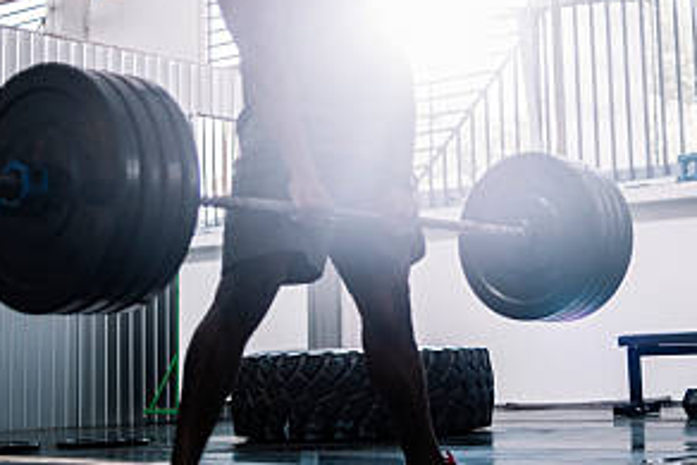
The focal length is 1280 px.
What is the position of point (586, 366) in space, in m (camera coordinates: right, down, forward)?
(1.20, 0.68, 6.41)

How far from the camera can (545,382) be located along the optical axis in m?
6.53

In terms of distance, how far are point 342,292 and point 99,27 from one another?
287 cm

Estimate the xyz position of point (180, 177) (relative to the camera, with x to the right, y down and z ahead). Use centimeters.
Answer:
(-23, -8, 178)

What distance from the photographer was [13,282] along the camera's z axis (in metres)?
1.86

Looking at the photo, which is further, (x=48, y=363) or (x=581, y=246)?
(x=48, y=363)

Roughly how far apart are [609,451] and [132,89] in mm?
2080

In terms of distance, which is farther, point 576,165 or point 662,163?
point 662,163

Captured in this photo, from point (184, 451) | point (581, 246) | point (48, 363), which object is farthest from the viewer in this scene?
point (48, 363)

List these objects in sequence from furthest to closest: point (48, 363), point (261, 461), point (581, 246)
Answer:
point (48, 363)
point (261, 461)
point (581, 246)

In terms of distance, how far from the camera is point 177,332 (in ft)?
21.7

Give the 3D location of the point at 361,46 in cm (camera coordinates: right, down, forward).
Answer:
(2, -32, 216)

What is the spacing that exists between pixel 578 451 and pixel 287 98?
1823mm

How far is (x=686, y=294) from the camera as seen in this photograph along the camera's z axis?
241 inches

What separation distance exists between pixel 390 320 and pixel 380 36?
49 cm

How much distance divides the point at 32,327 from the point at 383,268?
413cm

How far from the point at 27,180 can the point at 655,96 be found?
4981 millimetres

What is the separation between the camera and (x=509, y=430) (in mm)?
4695

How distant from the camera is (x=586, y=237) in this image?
2.48 metres

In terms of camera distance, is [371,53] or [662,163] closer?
[371,53]

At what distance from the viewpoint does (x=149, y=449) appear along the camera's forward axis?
4.42 meters

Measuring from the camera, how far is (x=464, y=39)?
705 cm

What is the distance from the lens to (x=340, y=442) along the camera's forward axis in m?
4.61
